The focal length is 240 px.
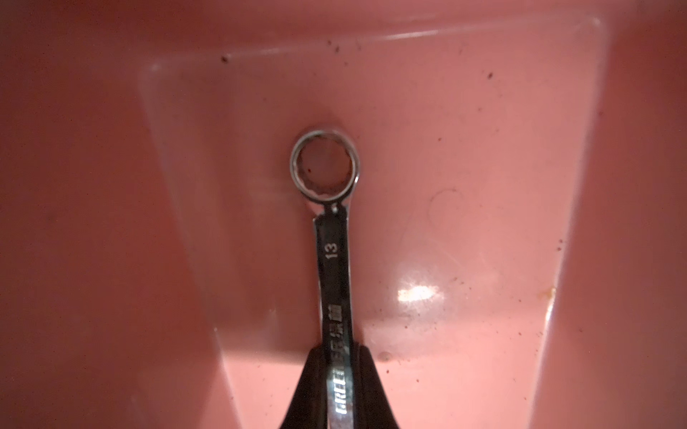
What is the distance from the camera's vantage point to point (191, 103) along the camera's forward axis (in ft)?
0.224

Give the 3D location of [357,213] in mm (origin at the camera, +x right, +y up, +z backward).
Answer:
(6, 2, -78)

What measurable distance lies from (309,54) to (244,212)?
0.153 feet

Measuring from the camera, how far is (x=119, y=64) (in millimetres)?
63

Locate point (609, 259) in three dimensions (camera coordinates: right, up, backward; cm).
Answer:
(8.0, -1.0, -7.1)

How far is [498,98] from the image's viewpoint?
0.225ft

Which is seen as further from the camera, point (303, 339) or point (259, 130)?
point (303, 339)

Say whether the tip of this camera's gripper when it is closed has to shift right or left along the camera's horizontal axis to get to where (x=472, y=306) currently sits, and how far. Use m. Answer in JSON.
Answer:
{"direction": "right", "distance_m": 0.049}

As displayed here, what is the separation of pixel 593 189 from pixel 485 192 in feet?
0.101

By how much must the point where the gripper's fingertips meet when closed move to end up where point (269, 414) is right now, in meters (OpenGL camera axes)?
(-0.030, -0.027, -0.009)

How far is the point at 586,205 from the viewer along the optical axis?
76 mm

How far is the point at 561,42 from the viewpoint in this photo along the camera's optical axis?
0.065 m

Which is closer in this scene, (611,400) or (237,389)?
(611,400)

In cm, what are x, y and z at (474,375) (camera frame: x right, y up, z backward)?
(5.6, -5.9, -10.0)

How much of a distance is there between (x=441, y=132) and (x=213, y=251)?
0.265 ft

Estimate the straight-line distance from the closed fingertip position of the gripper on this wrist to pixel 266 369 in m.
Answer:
0.030

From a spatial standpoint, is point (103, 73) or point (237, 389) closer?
point (103, 73)

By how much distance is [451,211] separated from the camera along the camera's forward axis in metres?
0.078

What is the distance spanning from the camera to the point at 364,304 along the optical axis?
88 mm

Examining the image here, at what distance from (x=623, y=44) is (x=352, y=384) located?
124 mm

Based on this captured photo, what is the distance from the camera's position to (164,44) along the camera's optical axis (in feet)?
0.210

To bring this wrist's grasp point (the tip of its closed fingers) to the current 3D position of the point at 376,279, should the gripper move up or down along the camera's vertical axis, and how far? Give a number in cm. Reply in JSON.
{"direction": "up", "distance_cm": 3.1}

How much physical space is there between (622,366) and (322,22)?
127 millimetres

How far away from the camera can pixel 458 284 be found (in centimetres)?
8.7

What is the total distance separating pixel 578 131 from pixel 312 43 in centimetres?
8.1
